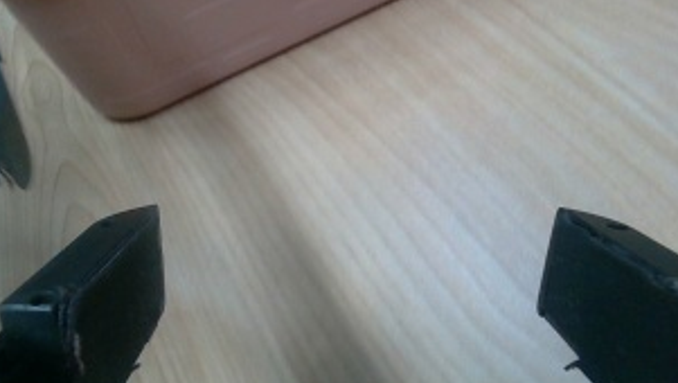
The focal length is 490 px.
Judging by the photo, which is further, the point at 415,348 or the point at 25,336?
the point at 415,348

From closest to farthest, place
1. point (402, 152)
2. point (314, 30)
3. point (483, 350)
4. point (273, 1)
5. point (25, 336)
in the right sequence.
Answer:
point (25, 336)
point (483, 350)
point (402, 152)
point (273, 1)
point (314, 30)

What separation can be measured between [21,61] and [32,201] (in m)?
0.114

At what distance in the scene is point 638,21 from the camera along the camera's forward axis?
0.217 m

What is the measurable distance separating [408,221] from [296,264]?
0.138 feet

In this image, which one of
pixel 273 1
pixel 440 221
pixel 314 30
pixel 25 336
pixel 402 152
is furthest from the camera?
pixel 314 30

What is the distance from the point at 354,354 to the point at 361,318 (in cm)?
1.2

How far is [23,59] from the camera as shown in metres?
0.273

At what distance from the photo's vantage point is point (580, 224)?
80 mm

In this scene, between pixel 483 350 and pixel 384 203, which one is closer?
pixel 483 350

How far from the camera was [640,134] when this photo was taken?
0.182m

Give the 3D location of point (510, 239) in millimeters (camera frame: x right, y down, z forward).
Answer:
(56, 16, 163)

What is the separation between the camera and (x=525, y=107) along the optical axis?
19.7cm

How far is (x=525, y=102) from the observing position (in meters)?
0.198

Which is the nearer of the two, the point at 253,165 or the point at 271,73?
the point at 253,165

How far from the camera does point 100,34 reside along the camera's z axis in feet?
0.612

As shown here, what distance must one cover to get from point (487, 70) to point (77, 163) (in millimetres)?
185

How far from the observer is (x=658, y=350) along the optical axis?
0.068 metres

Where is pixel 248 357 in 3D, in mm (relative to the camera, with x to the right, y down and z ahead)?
(-29, 52, 150)

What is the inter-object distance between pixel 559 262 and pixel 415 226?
0.088m

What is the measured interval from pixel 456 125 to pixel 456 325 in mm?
83

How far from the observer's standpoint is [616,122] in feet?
0.611

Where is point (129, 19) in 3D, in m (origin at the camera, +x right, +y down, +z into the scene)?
(-0.082, -0.067, 0.187)
